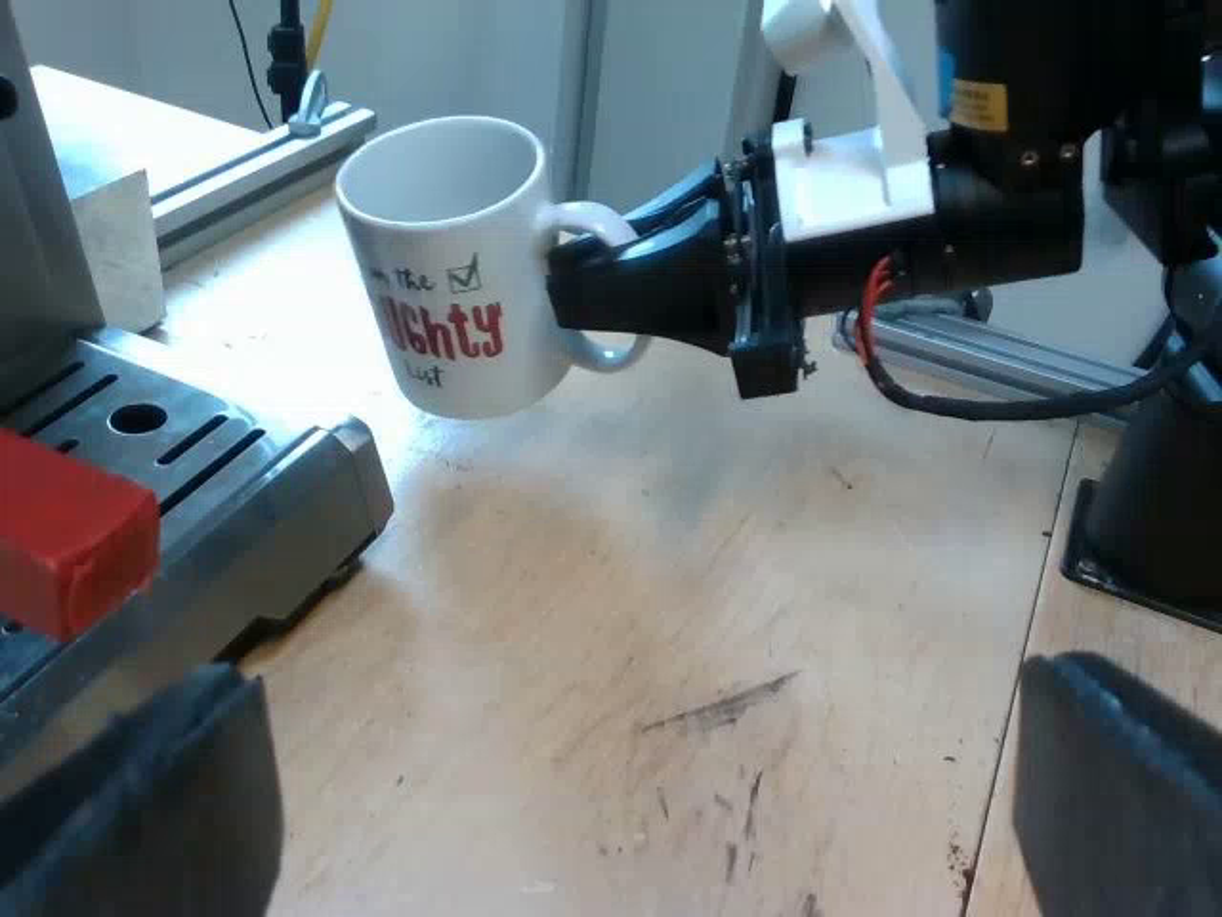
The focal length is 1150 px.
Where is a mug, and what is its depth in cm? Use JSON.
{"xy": [443, 297], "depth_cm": 42.4}
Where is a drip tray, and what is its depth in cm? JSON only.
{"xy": [273, 505], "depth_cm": 38.8}
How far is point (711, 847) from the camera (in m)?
0.365
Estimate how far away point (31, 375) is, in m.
0.420
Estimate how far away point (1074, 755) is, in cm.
10.5
